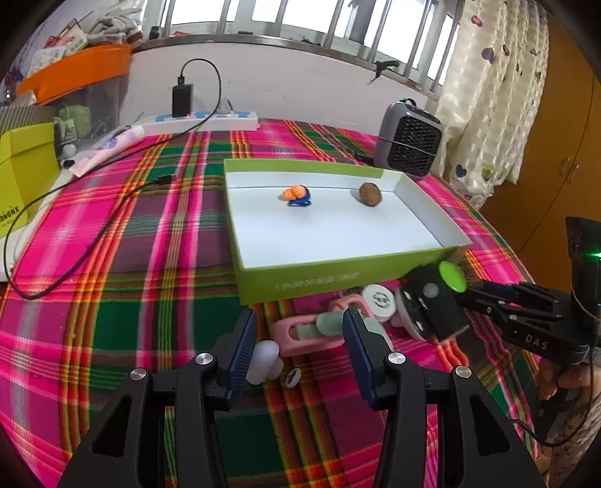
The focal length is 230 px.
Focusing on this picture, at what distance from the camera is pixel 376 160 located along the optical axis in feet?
1.163

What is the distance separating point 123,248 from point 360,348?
190mm

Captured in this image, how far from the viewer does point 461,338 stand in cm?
15.9

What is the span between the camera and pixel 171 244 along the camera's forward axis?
16.7cm

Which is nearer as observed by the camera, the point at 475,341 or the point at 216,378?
the point at 216,378

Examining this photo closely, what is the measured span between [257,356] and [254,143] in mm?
333

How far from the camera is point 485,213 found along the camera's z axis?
83.0cm

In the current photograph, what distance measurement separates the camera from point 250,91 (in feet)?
1.527

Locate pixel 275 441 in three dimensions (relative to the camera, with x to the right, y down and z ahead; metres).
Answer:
(-0.013, 0.097, 0.092)

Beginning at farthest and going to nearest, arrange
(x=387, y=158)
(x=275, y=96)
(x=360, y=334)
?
(x=275, y=96) → (x=387, y=158) → (x=360, y=334)

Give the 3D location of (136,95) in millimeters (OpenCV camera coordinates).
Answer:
(-411, -399, 363)

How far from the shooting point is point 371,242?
0.720 ft

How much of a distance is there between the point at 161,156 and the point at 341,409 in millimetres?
358

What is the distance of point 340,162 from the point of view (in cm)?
35.1

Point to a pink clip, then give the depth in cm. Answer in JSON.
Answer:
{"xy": [300, 334], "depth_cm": 12.1}

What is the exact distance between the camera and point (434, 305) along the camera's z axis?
0.155 m

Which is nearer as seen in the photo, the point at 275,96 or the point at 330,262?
the point at 330,262
